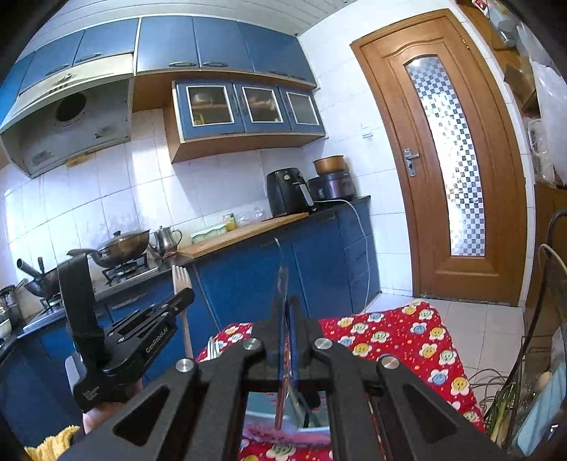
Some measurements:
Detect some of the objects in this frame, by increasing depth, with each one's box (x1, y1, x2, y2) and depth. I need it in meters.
- silver fork: [172, 265, 193, 359]; 0.240 m
- metal wok with lid: [67, 229, 150, 268]; 0.688 m
- silver kettle: [150, 226, 183, 257]; 1.039 m
- wooden door: [293, 213, 352, 320]; 1.167 m
- black air fryer: [266, 168, 314, 217]; 1.261 m
- gold pot: [313, 155, 347, 176]; 1.376 m

